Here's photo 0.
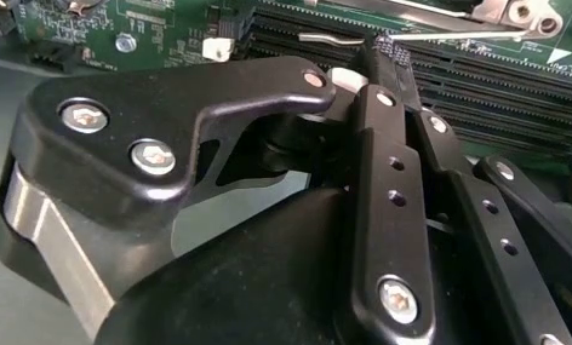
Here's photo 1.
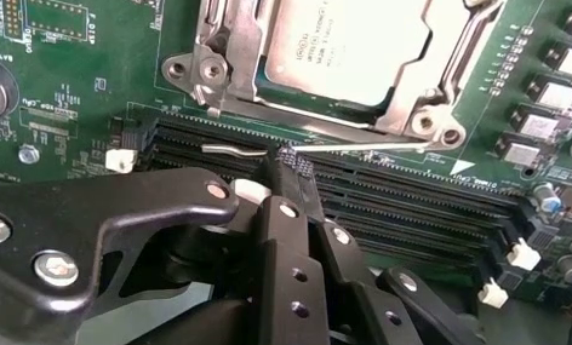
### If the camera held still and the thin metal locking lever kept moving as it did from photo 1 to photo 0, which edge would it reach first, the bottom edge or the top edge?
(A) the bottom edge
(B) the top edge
(B)

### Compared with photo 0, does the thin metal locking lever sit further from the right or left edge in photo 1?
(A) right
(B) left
(A)

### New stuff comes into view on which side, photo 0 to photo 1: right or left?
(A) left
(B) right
(B)

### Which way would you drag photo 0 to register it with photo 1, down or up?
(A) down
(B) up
(A)

